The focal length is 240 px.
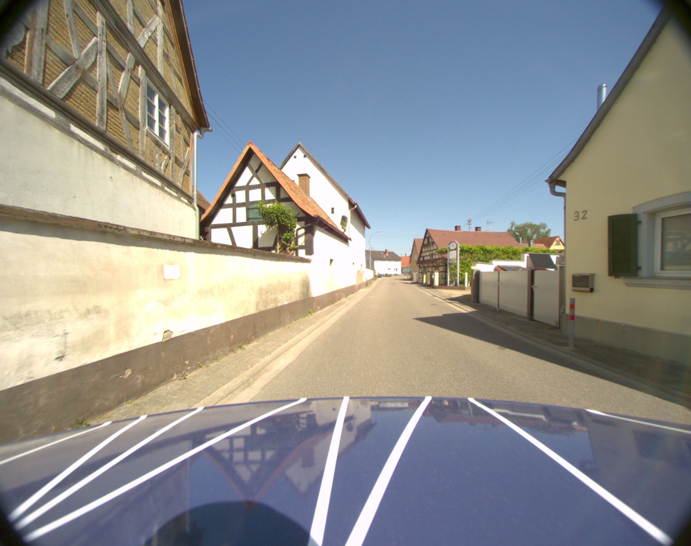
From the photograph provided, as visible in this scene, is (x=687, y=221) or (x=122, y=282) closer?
(x=122, y=282)

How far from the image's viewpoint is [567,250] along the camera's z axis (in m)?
5.69

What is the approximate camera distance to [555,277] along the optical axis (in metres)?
6.36

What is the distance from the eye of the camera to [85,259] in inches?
91.8

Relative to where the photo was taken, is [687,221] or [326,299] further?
[326,299]

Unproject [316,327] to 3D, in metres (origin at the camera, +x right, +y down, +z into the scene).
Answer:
(-0.90, 1.55, 7.23)

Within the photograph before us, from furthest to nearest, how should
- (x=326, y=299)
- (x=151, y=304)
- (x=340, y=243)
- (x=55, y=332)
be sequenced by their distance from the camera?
(x=340, y=243)
(x=326, y=299)
(x=151, y=304)
(x=55, y=332)

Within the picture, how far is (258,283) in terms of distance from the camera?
536 cm

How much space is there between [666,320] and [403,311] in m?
5.59

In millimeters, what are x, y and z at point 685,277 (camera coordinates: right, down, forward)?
(5378, 24, 3858)

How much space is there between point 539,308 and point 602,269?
7.76 ft

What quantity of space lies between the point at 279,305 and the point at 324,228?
4.72 metres

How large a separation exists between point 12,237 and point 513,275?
10820 millimetres

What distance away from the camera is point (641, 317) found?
4.43 meters

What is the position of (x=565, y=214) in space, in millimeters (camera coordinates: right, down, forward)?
(5113, -1436, 5688)

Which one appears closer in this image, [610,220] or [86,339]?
[86,339]

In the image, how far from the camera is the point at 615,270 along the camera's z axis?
4781 mm

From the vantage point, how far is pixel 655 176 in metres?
4.19

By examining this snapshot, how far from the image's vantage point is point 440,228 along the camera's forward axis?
31.4 metres

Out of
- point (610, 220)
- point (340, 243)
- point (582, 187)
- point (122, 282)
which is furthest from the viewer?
point (340, 243)

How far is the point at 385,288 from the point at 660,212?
1491cm

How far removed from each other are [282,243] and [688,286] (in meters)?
9.03

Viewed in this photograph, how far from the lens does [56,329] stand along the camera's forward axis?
6.90 feet
